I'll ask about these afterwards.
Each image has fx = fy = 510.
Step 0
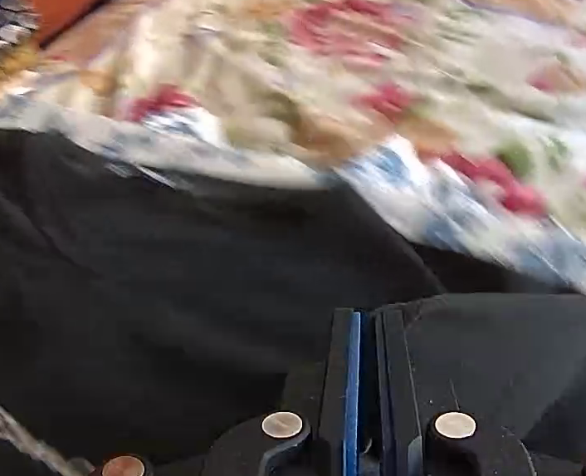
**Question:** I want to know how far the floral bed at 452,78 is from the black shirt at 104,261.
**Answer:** around 69.6 cm

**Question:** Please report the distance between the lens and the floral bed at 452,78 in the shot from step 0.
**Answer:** around 80.0 cm

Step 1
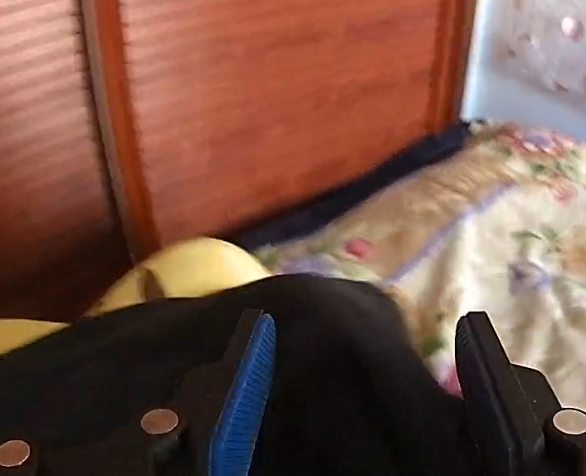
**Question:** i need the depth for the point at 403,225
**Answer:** around 81.4 cm

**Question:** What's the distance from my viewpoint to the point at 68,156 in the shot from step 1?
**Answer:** around 60.7 cm

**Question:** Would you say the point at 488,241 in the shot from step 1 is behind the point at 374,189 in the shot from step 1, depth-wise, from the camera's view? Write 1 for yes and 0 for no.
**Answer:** 0

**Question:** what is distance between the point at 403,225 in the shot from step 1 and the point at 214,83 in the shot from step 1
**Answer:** around 36.8 cm

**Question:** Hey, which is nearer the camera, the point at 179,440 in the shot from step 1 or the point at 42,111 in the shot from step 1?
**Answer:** the point at 179,440 in the shot from step 1

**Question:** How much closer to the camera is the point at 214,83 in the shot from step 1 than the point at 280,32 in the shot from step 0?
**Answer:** 25.0 cm

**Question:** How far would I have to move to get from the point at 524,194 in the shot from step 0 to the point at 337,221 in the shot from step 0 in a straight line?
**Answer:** around 42.3 cm

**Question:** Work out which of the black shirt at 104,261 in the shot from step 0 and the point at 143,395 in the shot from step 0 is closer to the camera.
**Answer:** the point at 143,395 in the shot from step 0

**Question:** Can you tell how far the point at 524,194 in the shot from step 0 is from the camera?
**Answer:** around 60.1 cm

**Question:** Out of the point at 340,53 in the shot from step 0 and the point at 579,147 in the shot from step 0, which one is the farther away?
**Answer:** the point at 340,53 in the shot from step 0

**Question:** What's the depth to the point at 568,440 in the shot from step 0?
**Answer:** around 15.2 cm

